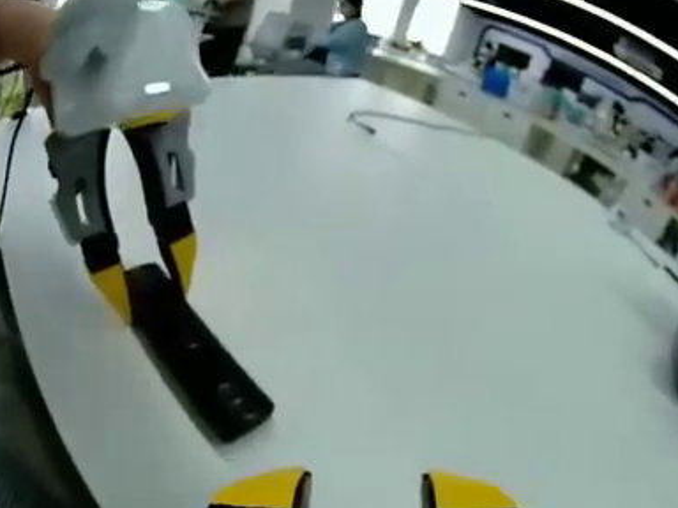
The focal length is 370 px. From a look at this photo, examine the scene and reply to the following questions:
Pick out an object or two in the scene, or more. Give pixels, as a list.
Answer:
- thin cable [405,119]

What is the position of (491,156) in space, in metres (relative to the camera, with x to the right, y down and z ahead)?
(0.365, -0.245, 0.835)

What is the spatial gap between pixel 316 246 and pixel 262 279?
0.242ft

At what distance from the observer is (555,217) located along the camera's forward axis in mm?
607

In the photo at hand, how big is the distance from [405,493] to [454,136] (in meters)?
0.862

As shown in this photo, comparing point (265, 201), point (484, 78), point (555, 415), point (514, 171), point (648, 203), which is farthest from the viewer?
point (484, 78)

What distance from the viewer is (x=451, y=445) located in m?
0.204

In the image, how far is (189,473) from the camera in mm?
156

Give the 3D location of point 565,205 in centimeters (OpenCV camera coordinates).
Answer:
(48.8, -11.7, 70.2)

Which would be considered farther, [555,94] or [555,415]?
[555,94]

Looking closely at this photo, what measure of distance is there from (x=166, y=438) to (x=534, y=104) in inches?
141.49

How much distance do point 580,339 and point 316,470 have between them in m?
0.304

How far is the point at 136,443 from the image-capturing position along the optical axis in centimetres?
16.1

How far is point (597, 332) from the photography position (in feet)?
1.129

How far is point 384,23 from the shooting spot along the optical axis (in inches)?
182.98

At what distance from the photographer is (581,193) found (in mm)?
870

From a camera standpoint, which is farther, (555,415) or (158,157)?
(555,415)

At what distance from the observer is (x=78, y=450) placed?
0.143 metres
